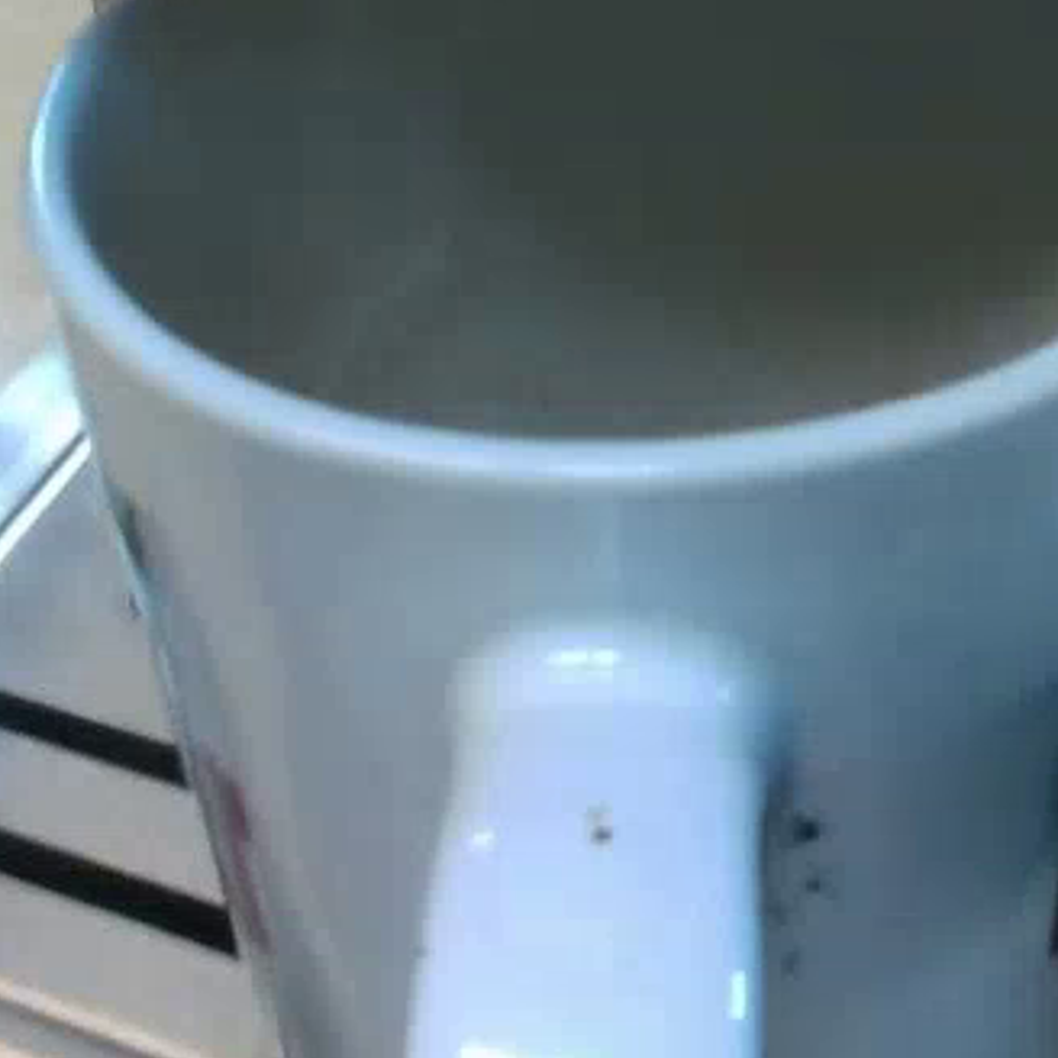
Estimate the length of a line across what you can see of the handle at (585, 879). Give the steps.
Actual size ≈ 1.6 cm
Endpoints: (434, 871), (756, 889)
Apparent size = sqrt((756 - 434)^2 + (889 - 871)^2) = 323 px
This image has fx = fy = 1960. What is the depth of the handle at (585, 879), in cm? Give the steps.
Depth = focal length * actual size / apparent size = 1960 * 1.6 / 323 = 9.7 cm
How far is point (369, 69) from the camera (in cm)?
15.9
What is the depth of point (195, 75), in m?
0.146
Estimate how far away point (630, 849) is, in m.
0.097
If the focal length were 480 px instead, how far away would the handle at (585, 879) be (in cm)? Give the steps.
Depth = focal length * actual size / apparent size = 480 * 1.6 / 323 = 2.4 cm
